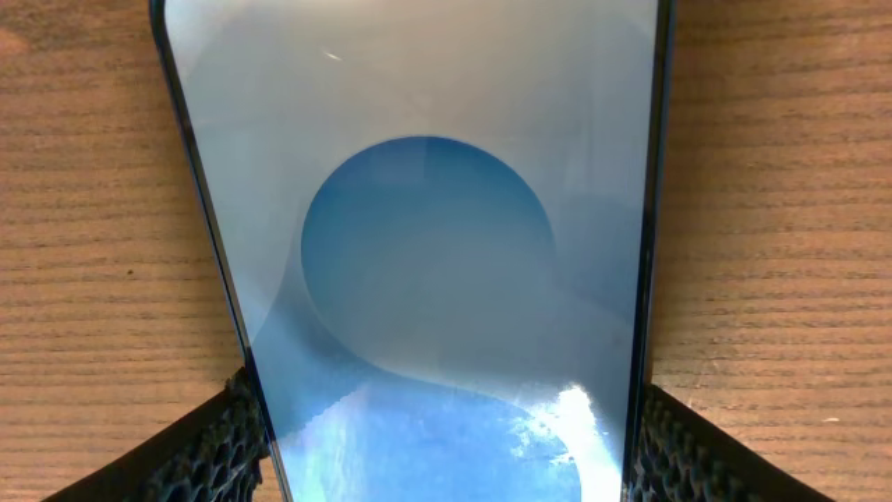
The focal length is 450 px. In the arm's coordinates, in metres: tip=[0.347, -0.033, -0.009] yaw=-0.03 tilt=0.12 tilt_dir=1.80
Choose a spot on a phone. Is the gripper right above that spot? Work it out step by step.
Phone: pixel (423, 134)
Where the gripper would land: (444, 411)
Offset right in the image ≈ -0.004 m
Offset up in the image ≈ 0.057 m
Image right, in the arm's axes = (cos(yaw), sin(yaw)) = (cos(-0.03), sin(-0.03)) = (1.000, -0.030)
Image up, in the arm's axes = (-sin(yaw), cos(yaw)) = (0.030, 1.000)
Move = offset right * image right + offset up * image up = -0.004 * (1.000, -0.030) + 0.057 * (0.030, 1.000) = (-0.002, 0.057) m
New position = tip + move = (0.347, -0.033) + (-0.002, 0.057) = (0.345, 0.024) m
Distance to move = sqrt((-0.002)^2 + 0.057^2) = 0.057 m
Lined up (within 0.02 m)? 0.057 >= 0.02, so no
